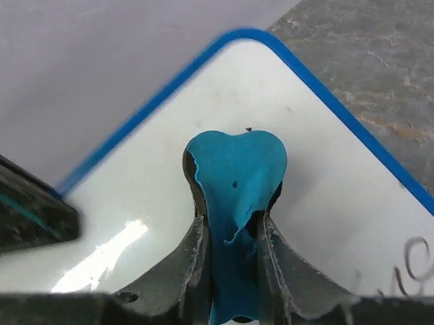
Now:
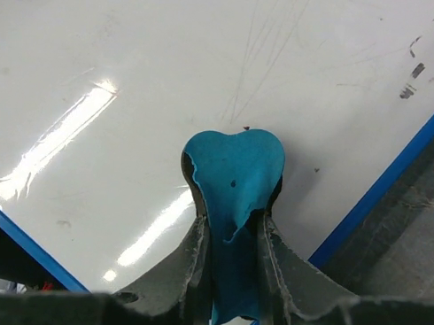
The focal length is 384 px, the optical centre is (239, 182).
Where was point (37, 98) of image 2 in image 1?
out of view
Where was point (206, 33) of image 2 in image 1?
out of view
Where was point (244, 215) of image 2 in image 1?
moved
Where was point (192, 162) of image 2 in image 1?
moved
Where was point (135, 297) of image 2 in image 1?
on the gripper
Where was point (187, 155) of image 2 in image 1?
moved
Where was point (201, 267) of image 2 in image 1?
on the gripper
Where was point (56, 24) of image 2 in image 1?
out of view
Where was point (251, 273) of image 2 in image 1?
on the gripper
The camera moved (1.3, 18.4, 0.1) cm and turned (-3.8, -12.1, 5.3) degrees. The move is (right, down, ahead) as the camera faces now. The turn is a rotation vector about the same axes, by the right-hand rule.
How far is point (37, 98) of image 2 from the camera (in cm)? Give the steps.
Same point in image 1: out of view, so can't triangulate
Depth ≈ 17.2 cm
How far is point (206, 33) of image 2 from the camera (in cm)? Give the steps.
Same point in image 1: out of view, so can't triangulate
Depth ≈ 16.3 cm
